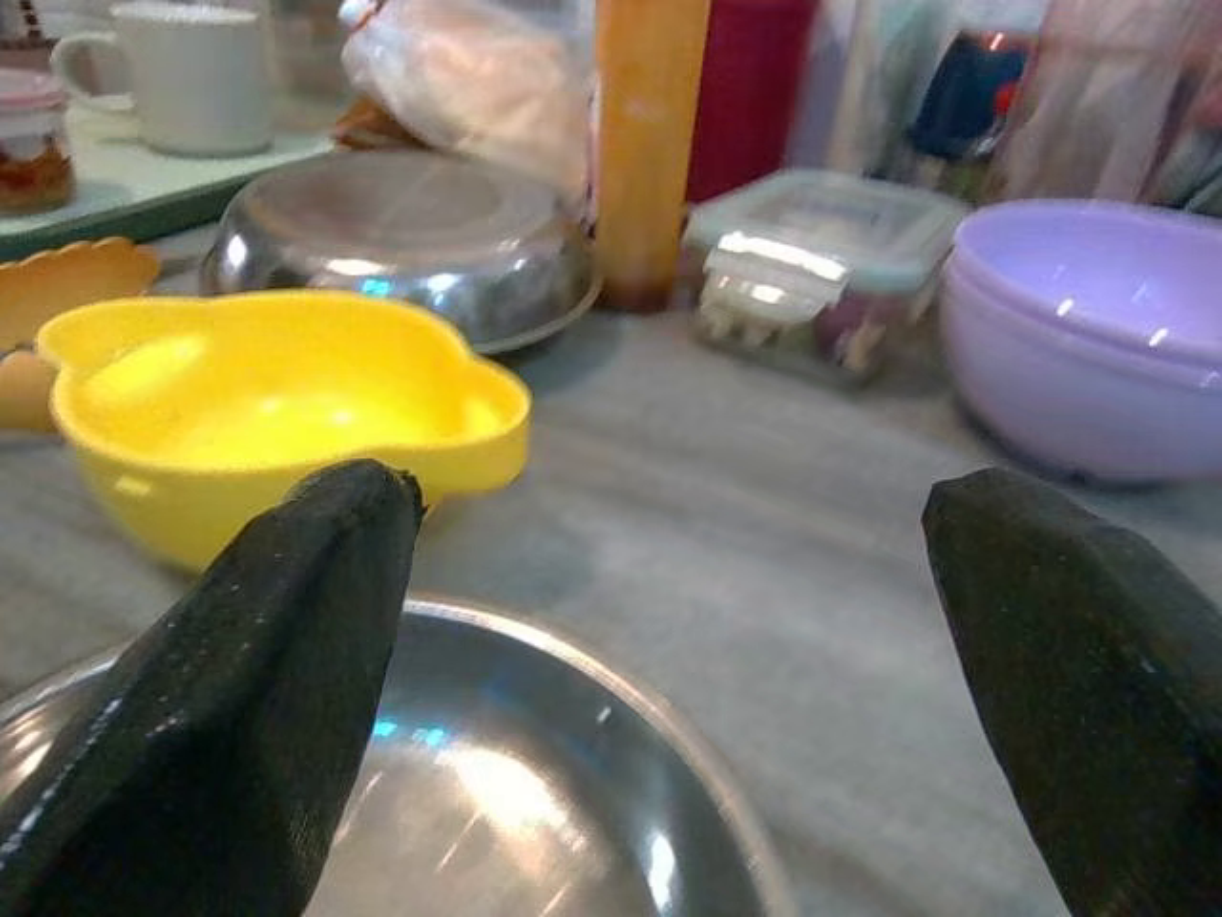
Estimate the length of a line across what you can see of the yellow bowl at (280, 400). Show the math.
Real size ≈ 10.4 cm
Opposite edges: (75, 456), (471, 348)
Size in pixels = sqrt((471 - 75)^2 + (456 - 348)^2) = 410 px
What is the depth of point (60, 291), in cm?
32.3
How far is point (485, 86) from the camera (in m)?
0.384
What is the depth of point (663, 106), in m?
0.349
